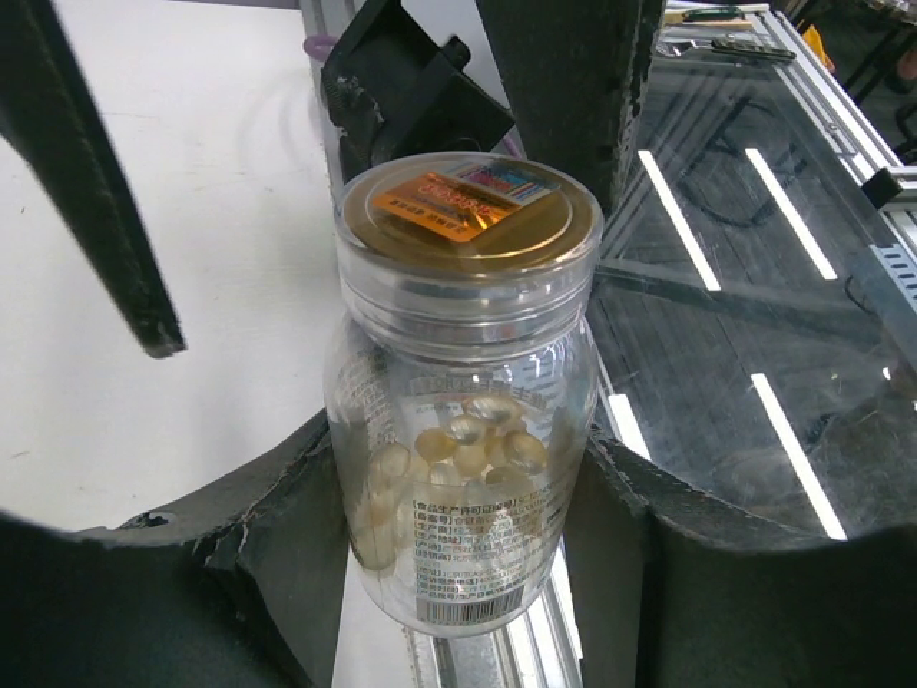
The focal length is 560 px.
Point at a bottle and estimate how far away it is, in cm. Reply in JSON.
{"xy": [463, 361], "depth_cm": 7.9}
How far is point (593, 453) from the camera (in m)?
0.107
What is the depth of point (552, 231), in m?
0.076
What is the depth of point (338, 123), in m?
0.278
